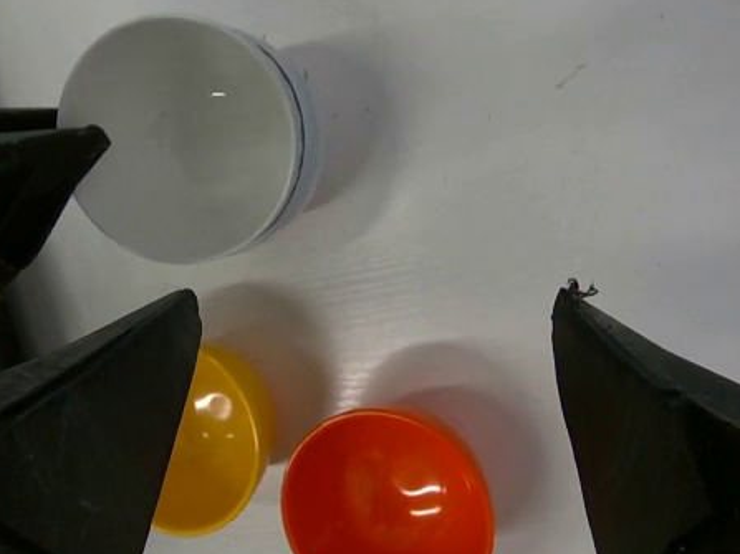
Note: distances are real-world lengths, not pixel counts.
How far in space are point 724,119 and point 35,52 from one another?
0.428 metres

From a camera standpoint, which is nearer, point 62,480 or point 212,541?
point 62,480

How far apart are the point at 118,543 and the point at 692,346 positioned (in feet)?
0.976

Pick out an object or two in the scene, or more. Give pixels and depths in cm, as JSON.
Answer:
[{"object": "yellow bowl", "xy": [209, 447], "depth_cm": 40.6}, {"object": "white bowl", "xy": [186, 138], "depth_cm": 35.7}, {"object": "red-orange bowl", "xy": [386, 515], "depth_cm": 36.9}]

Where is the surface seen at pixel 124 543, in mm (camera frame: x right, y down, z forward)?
(-42, 45, 115)

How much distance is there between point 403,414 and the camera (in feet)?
1.081

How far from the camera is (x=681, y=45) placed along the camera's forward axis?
309mm

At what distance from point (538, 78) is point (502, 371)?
0.160 m

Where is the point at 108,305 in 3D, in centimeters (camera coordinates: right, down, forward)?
(-17.5, 1.8, 44.3)

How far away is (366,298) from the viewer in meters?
0.381

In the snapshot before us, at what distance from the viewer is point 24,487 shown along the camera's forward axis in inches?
3.33

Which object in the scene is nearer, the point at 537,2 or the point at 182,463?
the point at 537,2

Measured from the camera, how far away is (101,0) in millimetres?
413

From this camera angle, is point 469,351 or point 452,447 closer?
point 452,447

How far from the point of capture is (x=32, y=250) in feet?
0.985

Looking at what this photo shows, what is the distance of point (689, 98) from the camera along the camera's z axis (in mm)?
311

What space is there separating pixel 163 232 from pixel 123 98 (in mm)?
72

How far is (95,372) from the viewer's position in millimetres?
102
